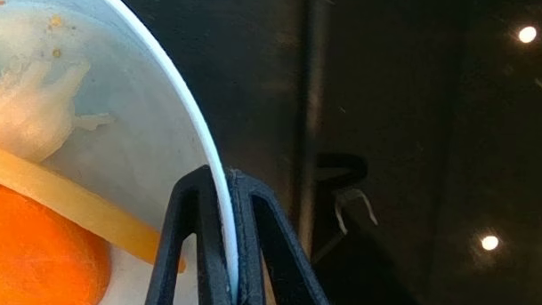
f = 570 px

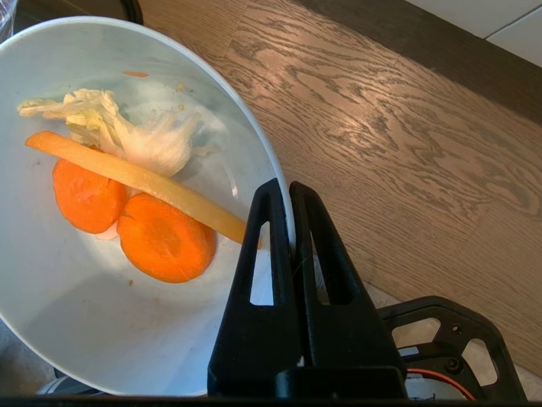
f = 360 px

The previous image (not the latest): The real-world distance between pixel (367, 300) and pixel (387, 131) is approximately 6.3 centimeters.
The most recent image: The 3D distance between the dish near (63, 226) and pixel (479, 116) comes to 78.0 centimeters.
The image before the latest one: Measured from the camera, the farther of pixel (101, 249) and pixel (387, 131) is pixel (387, 131).
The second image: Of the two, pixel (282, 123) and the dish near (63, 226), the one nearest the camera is the dish near (63, 226).
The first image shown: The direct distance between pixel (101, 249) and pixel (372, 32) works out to 11.6 centimeters.
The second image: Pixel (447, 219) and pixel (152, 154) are 75.5 centimeters apart.
